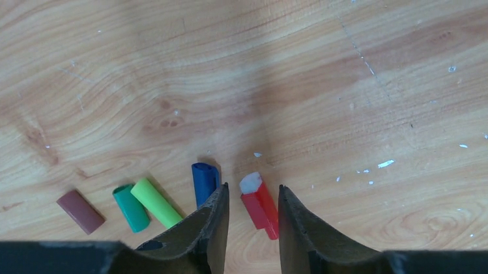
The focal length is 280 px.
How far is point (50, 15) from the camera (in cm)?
14.7
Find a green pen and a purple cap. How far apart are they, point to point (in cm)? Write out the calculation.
Green pen: pixel (143, 191), depth ≈ 16.8 cm
Purple cap: pixel (72, 202), depth ≈ 18.2 cm
Offset in the image plane ≈ 5.3 cm
Depth offset = 18.2 - 16.8 = 1.4 cm
Total distance = √(offset in the image plane² + depth offset²) = √(5.3² + 1.4²) = 5.5 cm
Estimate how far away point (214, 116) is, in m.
0.155
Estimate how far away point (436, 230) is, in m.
0.162
